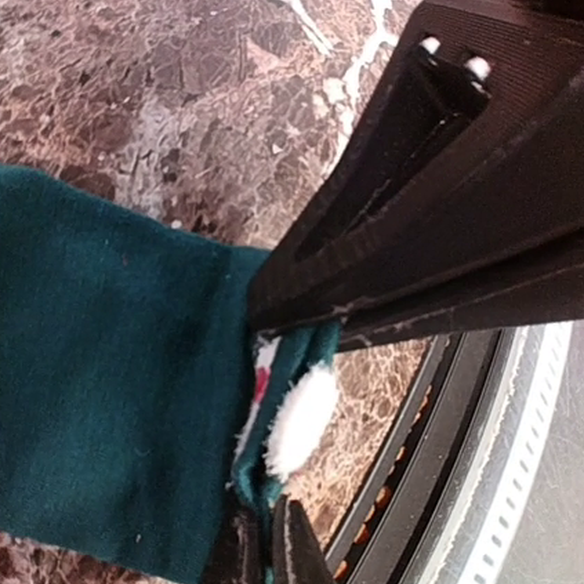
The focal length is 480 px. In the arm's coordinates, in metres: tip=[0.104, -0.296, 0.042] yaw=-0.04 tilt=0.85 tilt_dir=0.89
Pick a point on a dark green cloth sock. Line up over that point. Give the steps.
Dark green cloth sock: at (40, 370)
Where the gripper would land: (192, 486)
Error right in the picture ≈ -0.041 m
Error up in the picture ≈ 0.030 m
Picture right, in the arm's axes = (cos(yaw), sin(yaw)) = (cos(-0.04), sin(-0.04)) = (0.999, -0.040)
Picture up, in the arm's axes = (-sin(yaw), cos(yaw)) = (0.040, 0.999)
Move = error right · picture right + error up · picture up = -0.041 · (0.999, -0.040) + 0.030 · (0.040, 0.999) = (-0.040, 0.032) m
Target = tip + move = (0.104, -0.296) + (-0.040, 0.032) = (0.064, -0.264) m
Distance to move = √((-0.040)² + 0.032²) = 0.051 m
Lined up already (within 0.02 m)? 0.051 ≥ 0.02, so no
